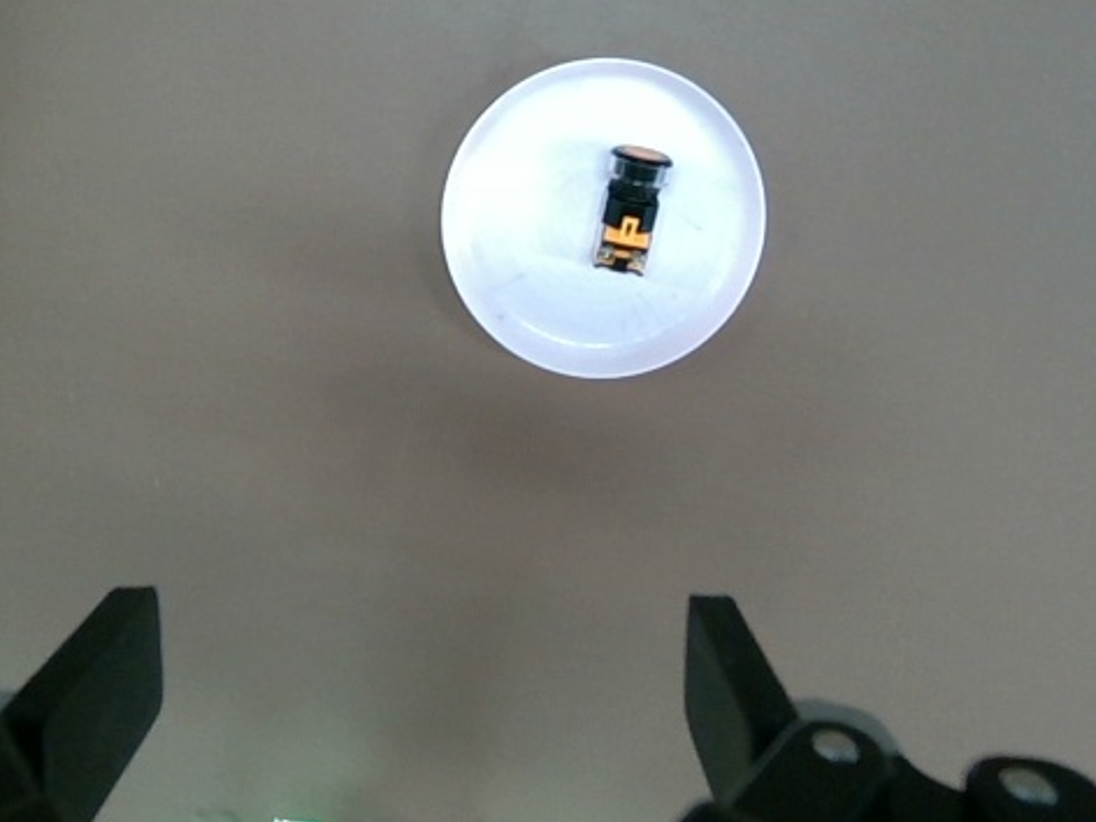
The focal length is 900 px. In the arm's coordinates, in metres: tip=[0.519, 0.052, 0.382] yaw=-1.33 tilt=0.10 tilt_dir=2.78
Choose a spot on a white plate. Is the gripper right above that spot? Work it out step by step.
White plate: pixel (535, 275)
Where the gripper would land: (501, 264)
Gap right in the picture ≈ 0.021 m
Gap up in the picture ≈ -0.007 m
Picture right, in the arm's axes = (cos(yaw), sin(yaw)) = (cos(-1.33), sin(-1.33)) = (0.238, -0.971)
Picture up, in the arm's axes = (-sin(yaw), cos(yaw)) = (0.971, 0.238)
Move = gap right × picture right + gap up × picture up = 0.021 × (0.238, -0.971) + (-0.007) × (0.971, 0.238) = (-0.002, -0.022) m
Goal = tip + move = (0.519, 0.052) + (-0.002, -0.022) = (0.517, 0.030) m
Length of the move = √((-0.002)² + (-0.022)²) = 0.022 m
Lined up (within 0.02 m)? 0.022 ≥ 0.02, so no
